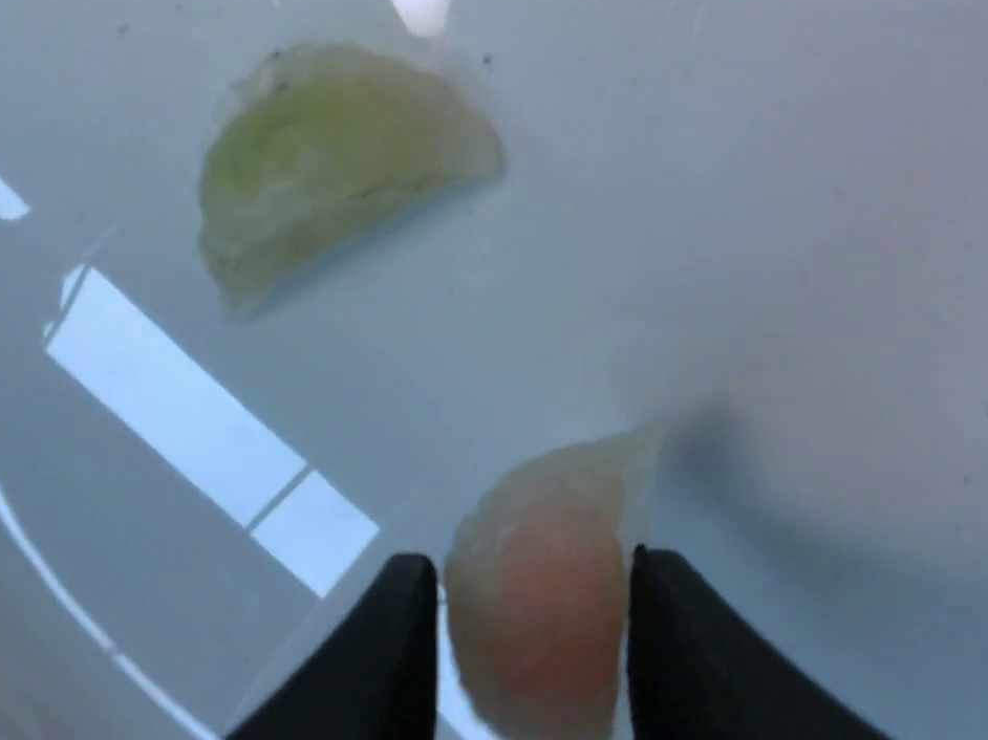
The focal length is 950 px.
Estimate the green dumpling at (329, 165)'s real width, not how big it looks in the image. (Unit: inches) My estimate is 1.2 inches.
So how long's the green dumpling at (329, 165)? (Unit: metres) My estimate is 0.045 metres.
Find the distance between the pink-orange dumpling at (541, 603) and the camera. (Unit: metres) The depth is 0.115 metres.
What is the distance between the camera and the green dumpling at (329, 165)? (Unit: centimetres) 14.3 centimetres or so.
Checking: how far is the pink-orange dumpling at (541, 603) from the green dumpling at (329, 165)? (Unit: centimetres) They're about 7.2 centimetres apart.
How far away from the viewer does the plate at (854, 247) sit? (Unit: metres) Somewhere near 0.132 metres.
